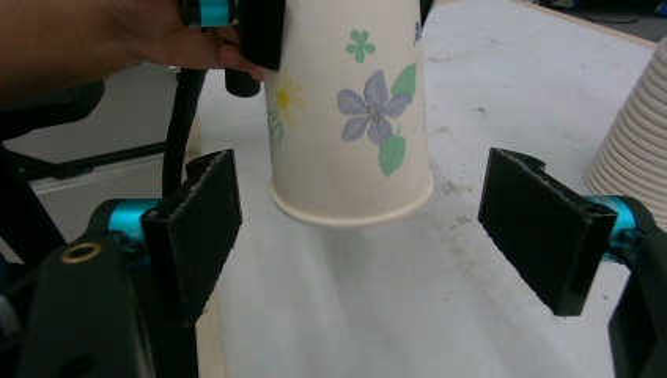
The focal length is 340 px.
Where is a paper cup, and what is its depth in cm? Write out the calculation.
Position in the image: (353, 177)
Endpoints: (267, 116), (424, 108)
Apparent size = sqrt((424 - 267)**2 + (116 - 108)**2) = 157 px
Real size ~ 5.6 cm
Depth = focal length * real size / apparent size = 340 * 5.6 / 157 = 12.1 cm
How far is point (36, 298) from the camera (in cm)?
5.5
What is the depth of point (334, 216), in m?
0.12
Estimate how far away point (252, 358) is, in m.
0.17
